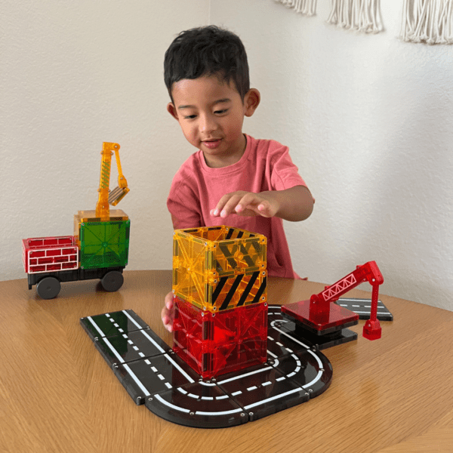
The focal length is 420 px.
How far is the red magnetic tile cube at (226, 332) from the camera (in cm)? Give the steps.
Endpoints: (173, 337), (267, 337)
Physical size: about 11.8 cm
Apparent size = 267 - 173 = 94 px
Depth = focal length * physical size / apparent size = 420 * 11.8 / 94 = 52.7 cm
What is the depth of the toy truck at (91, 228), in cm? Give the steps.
Endpoints: (105, 141), (106, 290)
Physical size: about 29.4 cm
Apparent size = sqrt((106 - 105)^2 + (290 - 141)^2) = 149 px
Depth = focal length * physical size / apparent size = 420 * 29.4 / 149 = 82.9 cm
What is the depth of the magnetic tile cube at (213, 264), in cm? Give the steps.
Endpoints: (172, 269), (267, 270)
Physical size: about 11.7 cm
Apparent size = sqrt((267 - 172)^2 + (270 - 269)^2) = 95 px
Depth = focal length * physical size / apparent size = 420 * 11.7 / 95 = 51.7 cm
